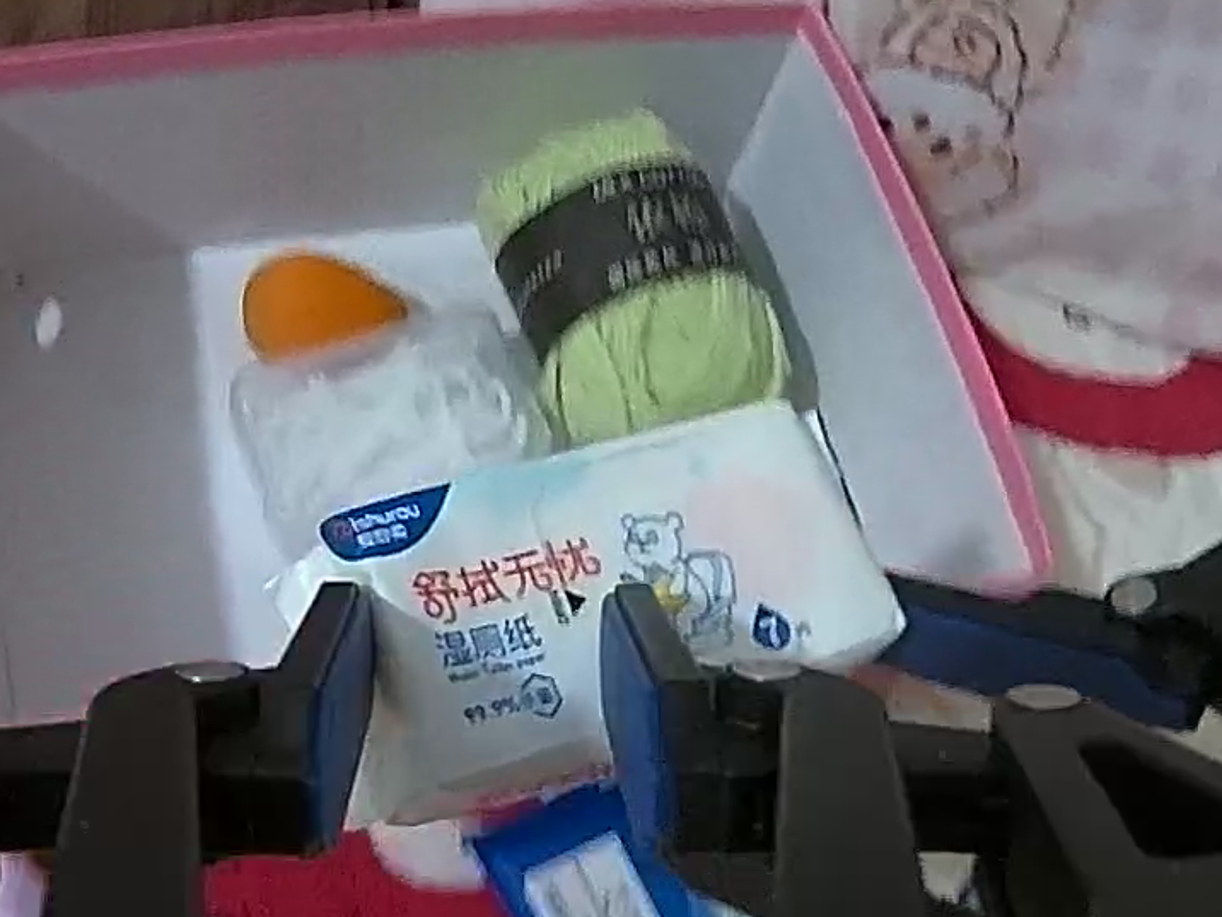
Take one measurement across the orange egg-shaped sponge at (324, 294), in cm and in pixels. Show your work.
Actual size: about 4.4 cm
Edges: (243, 318), (375, 279)
Apparent size = sqrt((375 - 243)^2 + (318 - 279)^2) = 138 px
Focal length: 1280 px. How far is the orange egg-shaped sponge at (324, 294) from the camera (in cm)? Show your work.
Distance from the camera = focal length * actual size / apparent size = 1280 * 4.4 / 138 = 40.8 cm
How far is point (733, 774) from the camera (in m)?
0.095
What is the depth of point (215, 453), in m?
0.404
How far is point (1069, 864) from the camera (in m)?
0.068
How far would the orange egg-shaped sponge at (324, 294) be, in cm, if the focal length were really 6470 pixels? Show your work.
Distance from the camera = focal length * actual size / apparent size = 6470 * 4.4 / 138 = 206.3 cm
